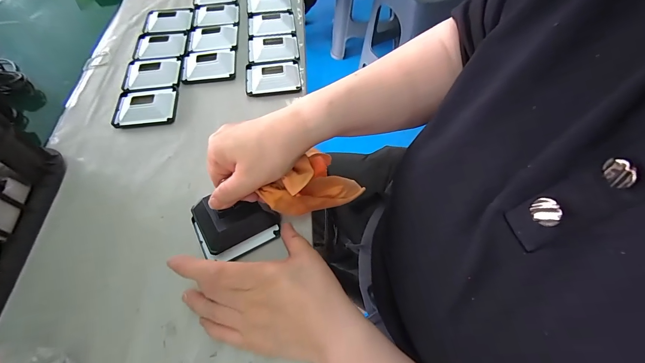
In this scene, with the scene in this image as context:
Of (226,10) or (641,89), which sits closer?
(641,89)

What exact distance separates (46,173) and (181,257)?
0.795ft

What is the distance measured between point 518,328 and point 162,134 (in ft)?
1.37

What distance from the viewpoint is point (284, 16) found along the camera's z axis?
1.756ft

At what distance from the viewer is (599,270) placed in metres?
0.14

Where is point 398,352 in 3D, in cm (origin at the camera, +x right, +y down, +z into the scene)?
(5.8, 13.1, 23.3)

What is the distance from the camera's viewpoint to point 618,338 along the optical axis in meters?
0.14

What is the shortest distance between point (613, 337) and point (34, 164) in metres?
0.51

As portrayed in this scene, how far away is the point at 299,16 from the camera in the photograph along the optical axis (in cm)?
55.3

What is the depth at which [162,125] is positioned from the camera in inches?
15.93

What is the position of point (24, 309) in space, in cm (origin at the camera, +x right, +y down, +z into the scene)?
(-27.1, 11.6, 27.7)

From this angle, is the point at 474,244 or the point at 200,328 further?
the point at 200,328

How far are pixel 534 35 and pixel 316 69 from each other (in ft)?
5.03

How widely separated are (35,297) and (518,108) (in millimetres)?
422

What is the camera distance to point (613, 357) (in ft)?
0.45

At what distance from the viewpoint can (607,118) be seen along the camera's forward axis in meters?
0.14

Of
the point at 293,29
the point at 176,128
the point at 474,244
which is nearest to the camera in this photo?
the point at 474,244

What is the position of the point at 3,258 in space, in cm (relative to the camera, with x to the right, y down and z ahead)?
(-31.7, 7.6, 30.3)

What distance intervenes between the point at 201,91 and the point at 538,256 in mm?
446

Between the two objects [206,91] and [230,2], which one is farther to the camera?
[230,2]

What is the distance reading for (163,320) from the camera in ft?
0.92

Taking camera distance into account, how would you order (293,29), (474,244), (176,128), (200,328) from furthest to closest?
(293,29) > (176,128) > (200,328) > (474,244)

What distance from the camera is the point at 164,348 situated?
0.879 ft
